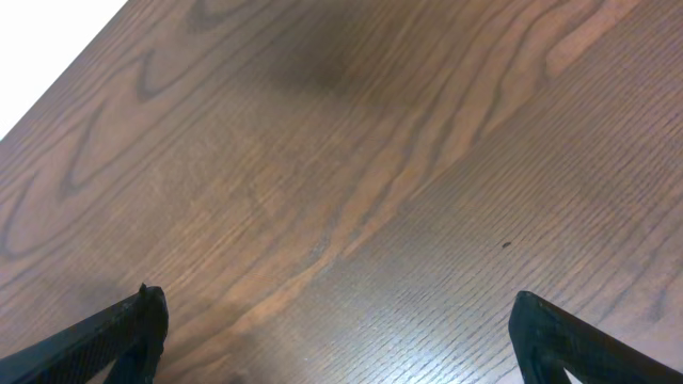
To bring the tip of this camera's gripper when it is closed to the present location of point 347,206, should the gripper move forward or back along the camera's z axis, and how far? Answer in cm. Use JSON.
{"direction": "forward", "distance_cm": 20.5}

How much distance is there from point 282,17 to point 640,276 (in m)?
0.36

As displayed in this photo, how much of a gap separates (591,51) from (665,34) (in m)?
0.05

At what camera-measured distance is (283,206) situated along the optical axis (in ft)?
1.03

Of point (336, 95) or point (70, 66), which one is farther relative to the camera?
point (70, 66)

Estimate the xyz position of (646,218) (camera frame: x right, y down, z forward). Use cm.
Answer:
(22.6, 2.0, 25.1)

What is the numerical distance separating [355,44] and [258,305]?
0.820 ft

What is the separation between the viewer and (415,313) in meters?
0.28

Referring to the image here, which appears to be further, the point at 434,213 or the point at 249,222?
the point at 249,222

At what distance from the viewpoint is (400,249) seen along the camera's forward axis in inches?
11.36

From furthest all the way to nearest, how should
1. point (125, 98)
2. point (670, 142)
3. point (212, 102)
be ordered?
point (125, 98) > point (212, 102) > point (670, 142)

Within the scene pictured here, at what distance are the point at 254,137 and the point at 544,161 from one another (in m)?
0.25

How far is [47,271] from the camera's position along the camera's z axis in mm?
366

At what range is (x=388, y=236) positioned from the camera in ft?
0.96

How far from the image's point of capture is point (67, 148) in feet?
1.21

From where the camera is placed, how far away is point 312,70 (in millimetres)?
314

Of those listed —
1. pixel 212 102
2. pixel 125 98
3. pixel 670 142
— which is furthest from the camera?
pixel 125 98

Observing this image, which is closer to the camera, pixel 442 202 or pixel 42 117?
pixel 442 202

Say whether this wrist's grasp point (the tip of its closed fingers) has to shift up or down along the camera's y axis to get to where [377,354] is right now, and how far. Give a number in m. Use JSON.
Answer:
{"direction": "down", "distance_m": 0.102}

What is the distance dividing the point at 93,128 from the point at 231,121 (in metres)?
0.16

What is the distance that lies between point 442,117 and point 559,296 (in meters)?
0.17

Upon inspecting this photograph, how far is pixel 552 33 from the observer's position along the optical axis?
27.1 centimetres

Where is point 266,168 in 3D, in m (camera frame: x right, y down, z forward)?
(-0.066, -0.021, 0.318)

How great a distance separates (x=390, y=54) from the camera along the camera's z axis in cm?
29.9

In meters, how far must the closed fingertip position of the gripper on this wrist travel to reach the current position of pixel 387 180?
0.21

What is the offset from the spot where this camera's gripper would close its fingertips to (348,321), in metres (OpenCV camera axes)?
(0.009, 0.077, 0.200)

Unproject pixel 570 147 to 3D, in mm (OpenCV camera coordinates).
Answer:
(179, -33, 265)
